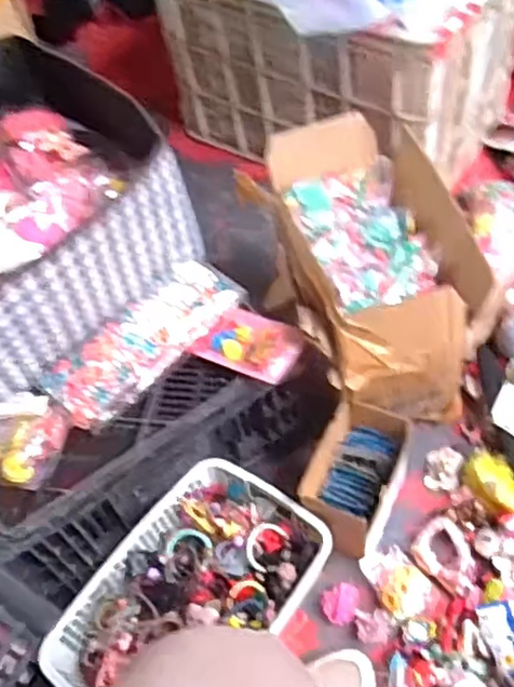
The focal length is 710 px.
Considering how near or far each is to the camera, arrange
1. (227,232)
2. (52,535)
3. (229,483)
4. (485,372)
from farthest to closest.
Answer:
(227,232), (485,372), (229,483), (52,535)

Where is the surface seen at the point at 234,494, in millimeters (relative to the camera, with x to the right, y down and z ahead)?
(-26, 179, 835)

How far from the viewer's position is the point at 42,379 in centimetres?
79.2

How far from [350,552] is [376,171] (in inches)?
18.69

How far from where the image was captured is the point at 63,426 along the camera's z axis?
748 millimetres

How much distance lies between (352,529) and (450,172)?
65.2 centimetres

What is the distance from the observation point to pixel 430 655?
0.737 meters

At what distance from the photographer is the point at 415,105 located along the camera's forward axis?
1.022 metres

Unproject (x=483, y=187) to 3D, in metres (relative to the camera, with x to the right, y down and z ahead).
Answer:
(0.371, -0.253, 1.181)

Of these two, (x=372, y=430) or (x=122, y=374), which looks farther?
(x=372, y=430)

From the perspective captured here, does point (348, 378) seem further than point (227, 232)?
No

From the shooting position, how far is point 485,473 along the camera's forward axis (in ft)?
2.748

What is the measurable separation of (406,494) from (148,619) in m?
0.350

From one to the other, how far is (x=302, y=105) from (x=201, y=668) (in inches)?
37.64

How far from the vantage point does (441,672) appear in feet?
2.383

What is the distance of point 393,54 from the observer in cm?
100.5

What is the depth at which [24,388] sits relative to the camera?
30.89 inches

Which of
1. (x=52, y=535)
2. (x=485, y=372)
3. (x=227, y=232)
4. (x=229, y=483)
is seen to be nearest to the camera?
(x=52, y=535)

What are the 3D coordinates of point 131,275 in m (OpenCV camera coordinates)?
(-0.136, -0.071, 0.812)

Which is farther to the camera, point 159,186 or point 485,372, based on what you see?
point 485,372

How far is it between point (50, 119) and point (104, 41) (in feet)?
2.558

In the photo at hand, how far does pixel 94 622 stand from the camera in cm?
77.3

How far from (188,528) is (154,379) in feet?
0.617
